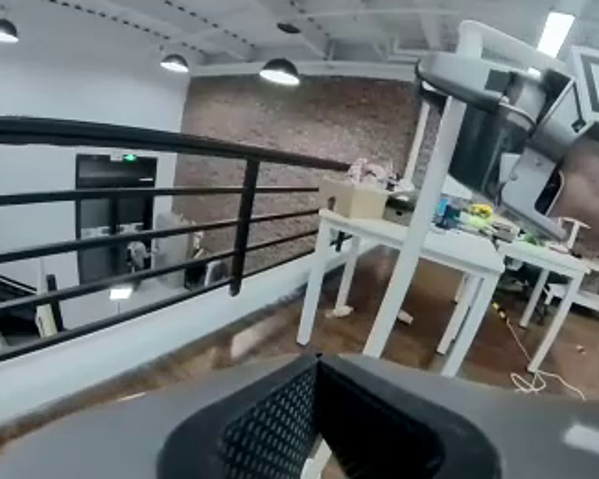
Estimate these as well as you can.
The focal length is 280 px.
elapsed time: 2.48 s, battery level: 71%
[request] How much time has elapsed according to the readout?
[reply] The elapsed time is 2.48 s.
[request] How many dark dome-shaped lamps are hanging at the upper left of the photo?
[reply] There are three dome-shaped lamps.
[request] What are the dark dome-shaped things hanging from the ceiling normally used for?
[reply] They are lamps used for lighting the room.
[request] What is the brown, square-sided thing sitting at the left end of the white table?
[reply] It is a cardboard box.
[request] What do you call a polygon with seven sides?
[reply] A heptagon
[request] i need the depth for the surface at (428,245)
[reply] 1.05 m
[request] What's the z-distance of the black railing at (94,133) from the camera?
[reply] 0.76 m
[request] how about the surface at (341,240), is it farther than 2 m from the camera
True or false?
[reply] True
